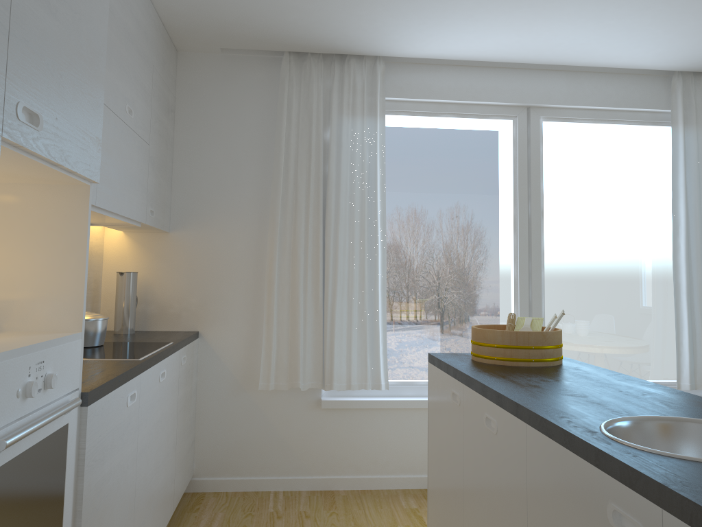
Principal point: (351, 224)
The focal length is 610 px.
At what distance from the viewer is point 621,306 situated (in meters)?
4.07

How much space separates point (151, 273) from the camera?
3720 millimetres

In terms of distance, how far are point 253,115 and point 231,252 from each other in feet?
2.89

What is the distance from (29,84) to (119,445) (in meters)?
1.30

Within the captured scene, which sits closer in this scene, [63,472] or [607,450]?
[607,450]

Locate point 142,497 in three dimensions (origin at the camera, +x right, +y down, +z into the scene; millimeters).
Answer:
(-825, 1080, 2405)

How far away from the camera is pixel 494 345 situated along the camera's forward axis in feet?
8.06

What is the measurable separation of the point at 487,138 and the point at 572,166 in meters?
0.61

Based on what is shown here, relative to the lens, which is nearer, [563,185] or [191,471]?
[191,471]

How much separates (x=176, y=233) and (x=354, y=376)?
4.58ft

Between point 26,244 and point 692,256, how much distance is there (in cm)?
391

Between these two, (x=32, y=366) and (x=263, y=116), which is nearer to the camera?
(x=32, y=366)

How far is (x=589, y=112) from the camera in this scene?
4.14 meters

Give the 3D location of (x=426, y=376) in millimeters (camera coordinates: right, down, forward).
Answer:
(489, 974, 3913)

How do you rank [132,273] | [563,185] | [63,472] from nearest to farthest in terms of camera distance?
[63,472] → [132,273] → [563,185]

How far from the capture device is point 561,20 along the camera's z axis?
10.9ft

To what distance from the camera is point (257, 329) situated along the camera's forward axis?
3.75 metres

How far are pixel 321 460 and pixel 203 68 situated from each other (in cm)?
255

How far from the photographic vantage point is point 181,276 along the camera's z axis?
147 inches

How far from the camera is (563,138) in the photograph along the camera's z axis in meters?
4.14

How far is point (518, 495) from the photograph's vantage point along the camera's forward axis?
1653 mm

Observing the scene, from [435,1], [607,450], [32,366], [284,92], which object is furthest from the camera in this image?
[284,92]

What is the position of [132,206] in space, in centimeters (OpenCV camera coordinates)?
(-104, -9, 289)
